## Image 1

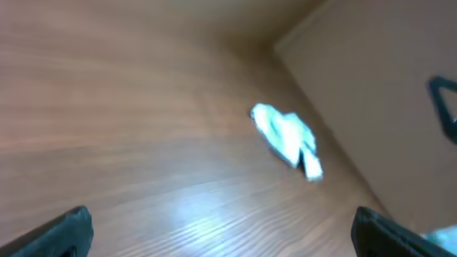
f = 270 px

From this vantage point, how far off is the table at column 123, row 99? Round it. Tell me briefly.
39 cm or so.

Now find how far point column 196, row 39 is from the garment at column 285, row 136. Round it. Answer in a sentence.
It comes to 32 cm.

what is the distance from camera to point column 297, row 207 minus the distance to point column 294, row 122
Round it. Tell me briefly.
Looks like -20 cm.

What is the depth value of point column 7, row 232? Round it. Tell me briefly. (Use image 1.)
Maybe 22 cm.

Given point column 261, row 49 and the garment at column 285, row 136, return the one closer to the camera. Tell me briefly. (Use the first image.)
The garment at column 285, row 136, I think.

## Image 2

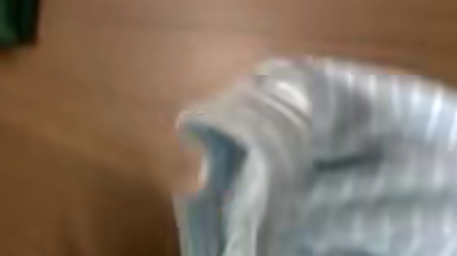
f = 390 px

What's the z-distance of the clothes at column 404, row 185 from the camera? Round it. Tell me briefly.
Depth: 17 cm.

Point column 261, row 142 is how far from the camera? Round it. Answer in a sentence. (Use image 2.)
Its depth is about 20 cm.

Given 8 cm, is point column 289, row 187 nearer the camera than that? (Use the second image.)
Nope

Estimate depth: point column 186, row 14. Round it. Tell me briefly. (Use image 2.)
25 cm from the camera.

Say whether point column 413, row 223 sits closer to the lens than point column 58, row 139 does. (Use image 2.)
Yep

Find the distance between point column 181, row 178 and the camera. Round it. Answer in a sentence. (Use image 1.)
The camera is 38 cm from point column 181, row 178.

